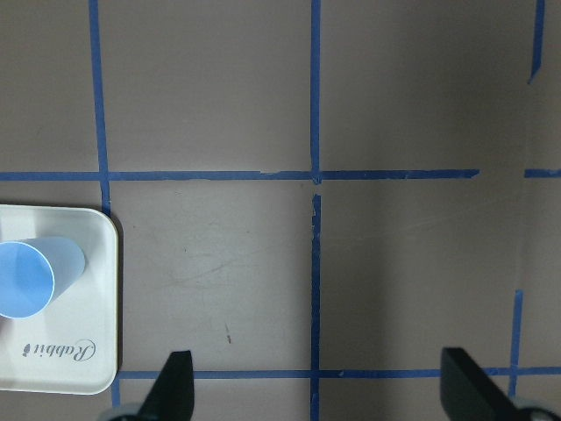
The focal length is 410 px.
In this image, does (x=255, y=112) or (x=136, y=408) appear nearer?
(x=255, y=112)

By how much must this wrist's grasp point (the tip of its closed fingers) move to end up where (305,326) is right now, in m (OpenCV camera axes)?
(0.014, 0.078, 0.322)

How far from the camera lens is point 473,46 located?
444 millimetres

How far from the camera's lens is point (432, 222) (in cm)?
46.7

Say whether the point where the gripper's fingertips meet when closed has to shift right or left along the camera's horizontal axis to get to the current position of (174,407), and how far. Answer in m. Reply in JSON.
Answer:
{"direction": "left", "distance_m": 0.045}

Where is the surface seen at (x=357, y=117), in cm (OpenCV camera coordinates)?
(8.3, -10.5, 45.2)

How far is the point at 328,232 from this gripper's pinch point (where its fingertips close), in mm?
312

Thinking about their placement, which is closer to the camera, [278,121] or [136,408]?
[278,121]

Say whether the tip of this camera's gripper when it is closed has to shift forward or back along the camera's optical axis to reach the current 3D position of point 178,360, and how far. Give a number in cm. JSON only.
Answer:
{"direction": "back", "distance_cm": 2.3}

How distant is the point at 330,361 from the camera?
48.7cm

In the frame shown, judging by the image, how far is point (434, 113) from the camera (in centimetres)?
45.2

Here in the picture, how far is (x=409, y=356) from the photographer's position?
0.49 meters

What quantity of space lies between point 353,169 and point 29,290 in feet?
1.24

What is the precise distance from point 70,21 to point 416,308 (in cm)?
50.5

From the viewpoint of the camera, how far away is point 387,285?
47.6 cm

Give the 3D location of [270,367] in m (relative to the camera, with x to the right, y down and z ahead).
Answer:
(-0.015, 0.187, 0.488)

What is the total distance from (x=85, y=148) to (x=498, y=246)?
0.48 meters

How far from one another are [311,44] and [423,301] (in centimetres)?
32.0

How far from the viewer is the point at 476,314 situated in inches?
18.93

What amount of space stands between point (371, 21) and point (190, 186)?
0.880ft

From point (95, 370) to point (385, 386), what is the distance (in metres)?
0.35

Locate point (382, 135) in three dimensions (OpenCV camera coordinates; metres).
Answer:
(0.111, -0.086, 0.455)

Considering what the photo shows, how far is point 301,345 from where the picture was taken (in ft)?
1.59

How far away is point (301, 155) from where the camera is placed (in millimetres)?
457
